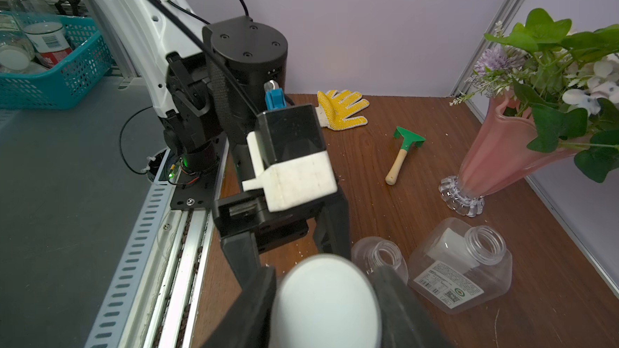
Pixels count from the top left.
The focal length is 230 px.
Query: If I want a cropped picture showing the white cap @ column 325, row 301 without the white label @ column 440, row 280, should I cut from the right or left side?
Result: right
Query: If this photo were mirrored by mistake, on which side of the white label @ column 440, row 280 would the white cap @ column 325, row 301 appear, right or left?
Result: right
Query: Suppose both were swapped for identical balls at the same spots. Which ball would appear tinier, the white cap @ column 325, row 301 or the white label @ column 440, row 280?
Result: the white label
